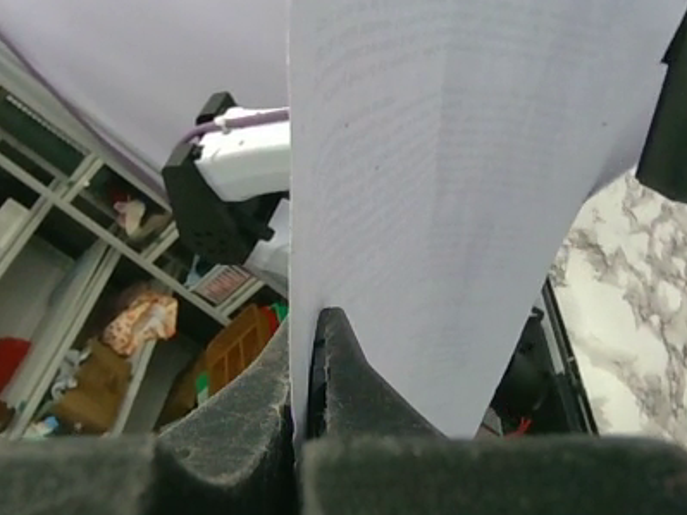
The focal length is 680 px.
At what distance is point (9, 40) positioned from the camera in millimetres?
799

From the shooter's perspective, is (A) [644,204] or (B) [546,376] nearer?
(B) [546,376]

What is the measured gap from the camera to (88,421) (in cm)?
224.3

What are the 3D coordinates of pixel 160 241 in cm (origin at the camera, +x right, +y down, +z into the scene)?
(-73.1, -6.4, 271.0)

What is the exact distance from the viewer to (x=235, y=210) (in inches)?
22.39

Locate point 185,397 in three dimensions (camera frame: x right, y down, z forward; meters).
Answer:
(-0.684, 0.601, 2.948)

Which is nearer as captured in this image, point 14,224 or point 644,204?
point 644,204

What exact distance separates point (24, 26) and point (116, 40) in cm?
11.1

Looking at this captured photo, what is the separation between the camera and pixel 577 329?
721 millimetres

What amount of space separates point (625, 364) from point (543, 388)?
0.084 metres

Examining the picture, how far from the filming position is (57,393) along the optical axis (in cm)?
227.2

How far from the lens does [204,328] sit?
3.006 meters

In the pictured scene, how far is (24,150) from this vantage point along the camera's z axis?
8.705ft

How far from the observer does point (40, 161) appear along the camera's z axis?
267.0cm

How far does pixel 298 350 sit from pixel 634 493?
3.12 inches

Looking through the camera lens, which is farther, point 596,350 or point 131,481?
point 596,350

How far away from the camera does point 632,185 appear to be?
789 mm

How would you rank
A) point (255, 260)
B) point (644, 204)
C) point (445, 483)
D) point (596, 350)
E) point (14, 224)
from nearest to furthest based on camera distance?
1. point (445, 483)
2. point (255, 260)
3. point (596, 350)
4. point (644, 204)
5. point (14, 224)

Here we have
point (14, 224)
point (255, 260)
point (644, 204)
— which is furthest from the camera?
point (14, 224)

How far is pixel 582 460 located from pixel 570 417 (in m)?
0.663

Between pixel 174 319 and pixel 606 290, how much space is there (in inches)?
90.82

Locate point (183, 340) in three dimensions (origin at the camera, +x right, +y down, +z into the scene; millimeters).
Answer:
(-737, 378, 3133)

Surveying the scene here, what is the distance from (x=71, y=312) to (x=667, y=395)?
2385 millimetres
